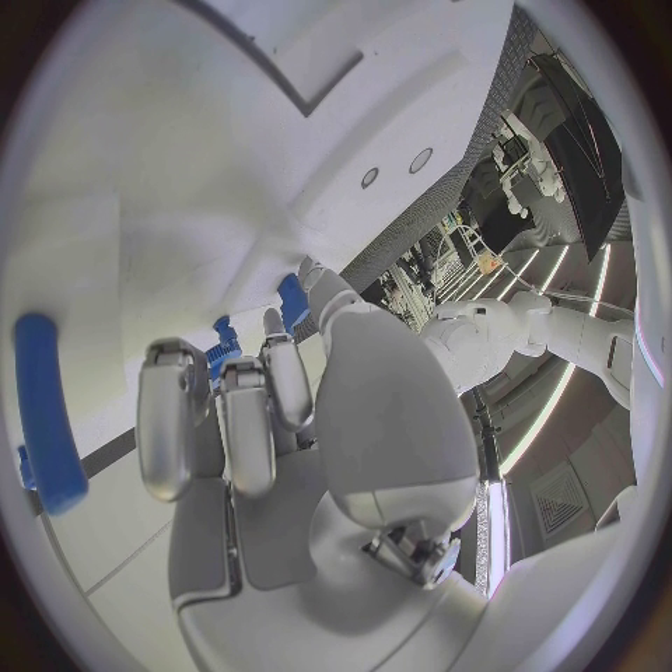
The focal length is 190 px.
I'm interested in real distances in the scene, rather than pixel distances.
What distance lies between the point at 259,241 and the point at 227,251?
0.018 m

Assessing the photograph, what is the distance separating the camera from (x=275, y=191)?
0.070m

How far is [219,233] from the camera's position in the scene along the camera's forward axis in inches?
2.65

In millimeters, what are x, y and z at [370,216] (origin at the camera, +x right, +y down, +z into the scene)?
(36, -85, 152)

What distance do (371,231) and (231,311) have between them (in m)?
0.152

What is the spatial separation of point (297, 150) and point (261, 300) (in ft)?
0.357

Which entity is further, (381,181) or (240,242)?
(381,181)

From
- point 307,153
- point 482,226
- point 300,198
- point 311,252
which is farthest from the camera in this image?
point 482,226

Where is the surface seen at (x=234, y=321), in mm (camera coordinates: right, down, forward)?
(-80, -10, 149)

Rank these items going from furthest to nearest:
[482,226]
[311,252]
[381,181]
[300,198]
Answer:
[482,226] > [311,252] > [381,181] > [300,198]

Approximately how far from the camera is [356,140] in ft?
0.227

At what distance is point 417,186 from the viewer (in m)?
0.149

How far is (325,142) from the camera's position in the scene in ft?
0.203

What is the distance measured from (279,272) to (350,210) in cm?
6.3

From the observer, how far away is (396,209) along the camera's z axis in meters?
0.173

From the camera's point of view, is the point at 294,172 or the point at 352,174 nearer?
the point at 294,172

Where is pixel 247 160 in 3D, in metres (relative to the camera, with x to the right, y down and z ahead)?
(-0.027, -0.047, 0.049)

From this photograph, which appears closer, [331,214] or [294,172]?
[294,172]

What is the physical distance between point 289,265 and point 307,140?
0.267 feet

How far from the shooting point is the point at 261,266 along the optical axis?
112 millimetres

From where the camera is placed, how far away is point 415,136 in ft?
0.266

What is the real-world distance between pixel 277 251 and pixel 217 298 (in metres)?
0.045

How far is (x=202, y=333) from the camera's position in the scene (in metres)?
0.123
